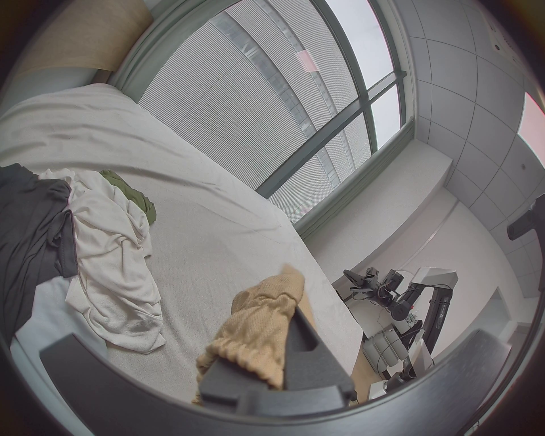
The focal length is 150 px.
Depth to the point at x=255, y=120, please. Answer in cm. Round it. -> 108 cm
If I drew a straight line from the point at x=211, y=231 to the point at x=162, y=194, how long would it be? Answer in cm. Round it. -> 18 cm
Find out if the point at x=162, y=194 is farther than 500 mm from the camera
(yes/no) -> No
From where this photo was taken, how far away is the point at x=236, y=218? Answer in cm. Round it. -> 64 cm
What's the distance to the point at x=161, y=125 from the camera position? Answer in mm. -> 632 mm
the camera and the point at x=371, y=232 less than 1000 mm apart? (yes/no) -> No
